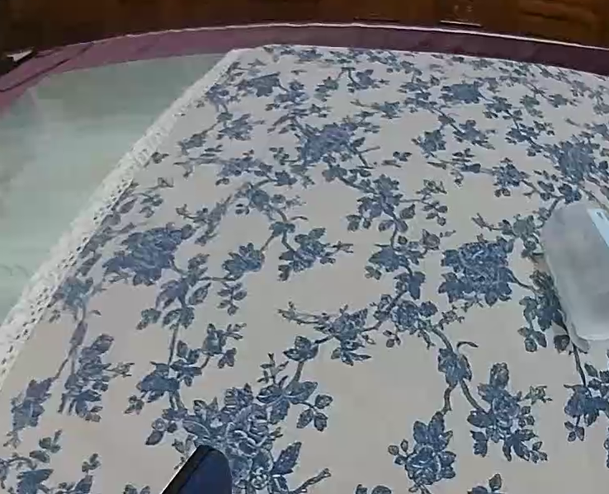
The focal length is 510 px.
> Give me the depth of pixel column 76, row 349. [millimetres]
294 mm
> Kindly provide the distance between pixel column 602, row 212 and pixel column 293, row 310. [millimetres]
197 mm
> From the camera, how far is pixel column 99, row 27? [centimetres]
143 cm
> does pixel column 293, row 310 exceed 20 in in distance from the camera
No
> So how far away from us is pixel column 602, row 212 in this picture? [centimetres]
27 cm
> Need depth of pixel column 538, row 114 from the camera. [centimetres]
50 cm
